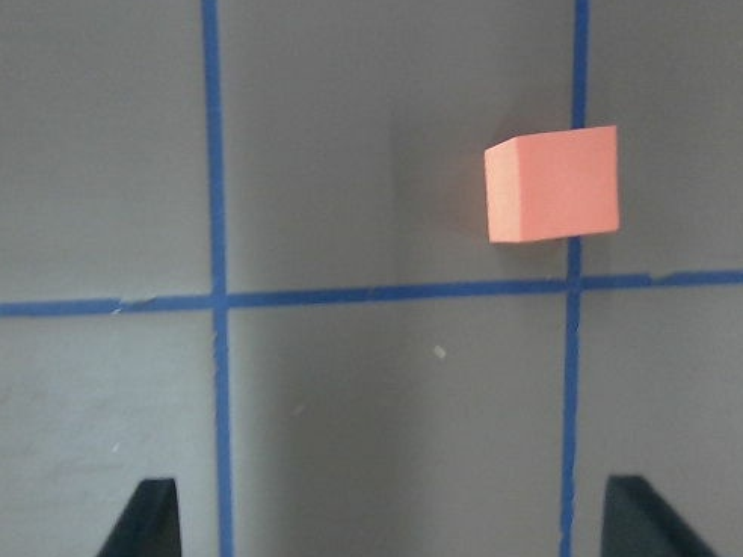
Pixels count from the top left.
estimated width of the orange block - 79mm.
